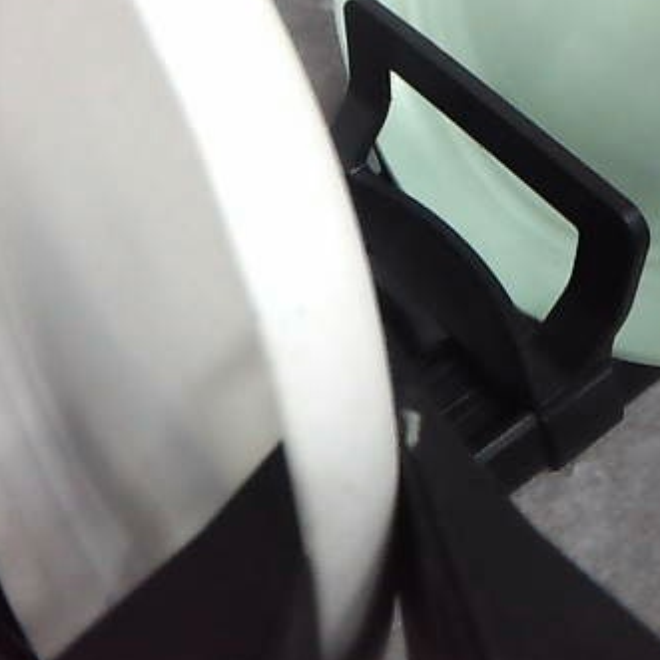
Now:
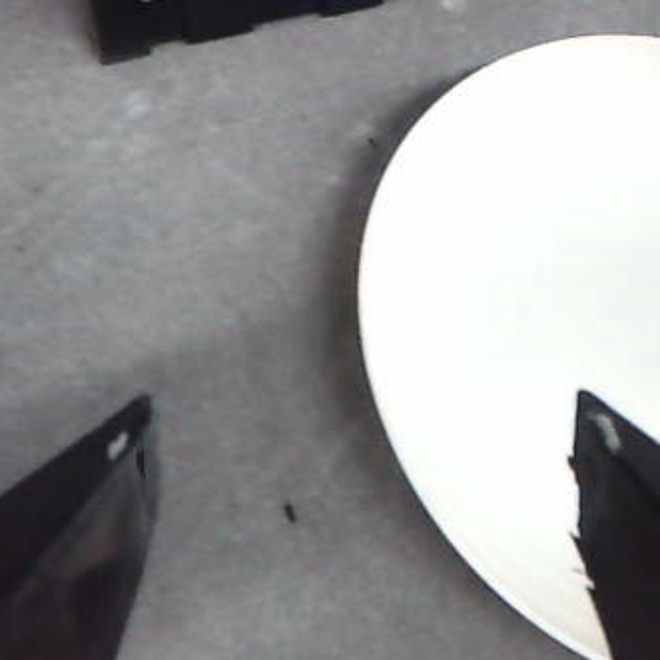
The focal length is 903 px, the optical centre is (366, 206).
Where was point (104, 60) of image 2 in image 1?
out of view
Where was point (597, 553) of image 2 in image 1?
on the gripper
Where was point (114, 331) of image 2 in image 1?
out of view
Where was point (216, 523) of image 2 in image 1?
out of view
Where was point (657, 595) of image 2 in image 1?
on the gripper
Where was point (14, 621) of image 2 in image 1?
on the gripper
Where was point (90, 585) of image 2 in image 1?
on the gripper
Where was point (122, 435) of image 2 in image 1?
on the gripper
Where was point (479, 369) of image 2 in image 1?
out of view
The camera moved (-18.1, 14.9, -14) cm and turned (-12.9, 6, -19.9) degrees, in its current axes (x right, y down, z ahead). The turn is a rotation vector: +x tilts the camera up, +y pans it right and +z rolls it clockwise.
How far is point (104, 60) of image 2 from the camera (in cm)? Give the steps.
In image 1: out of view, so can't triangulate
Estimated depth ≈ 30.8 cm
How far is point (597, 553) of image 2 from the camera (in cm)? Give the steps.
In image 1: it moves with the camera, so can't triangulate
Estimated depth ≈ 11.1 cm
